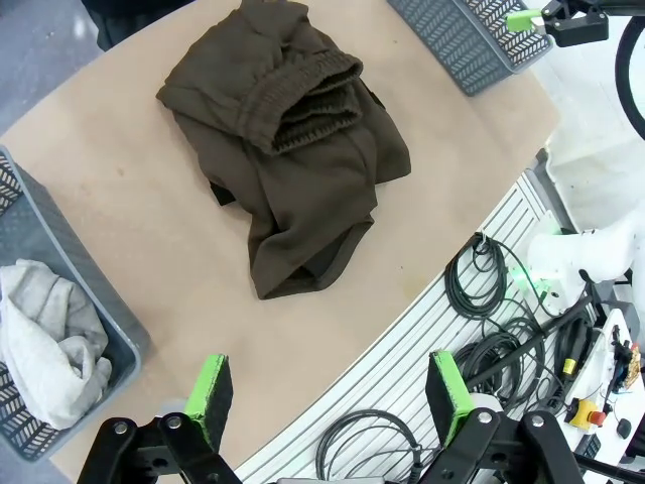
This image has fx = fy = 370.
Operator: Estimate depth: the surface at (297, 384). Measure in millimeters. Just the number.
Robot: 469
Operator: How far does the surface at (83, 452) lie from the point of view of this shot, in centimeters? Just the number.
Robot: 37.0
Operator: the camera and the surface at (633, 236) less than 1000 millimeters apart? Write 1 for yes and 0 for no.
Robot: 1
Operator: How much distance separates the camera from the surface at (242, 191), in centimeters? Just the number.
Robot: 39.3
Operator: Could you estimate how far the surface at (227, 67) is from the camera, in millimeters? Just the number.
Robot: 358
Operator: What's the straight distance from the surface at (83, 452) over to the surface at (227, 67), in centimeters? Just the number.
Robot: 53.9
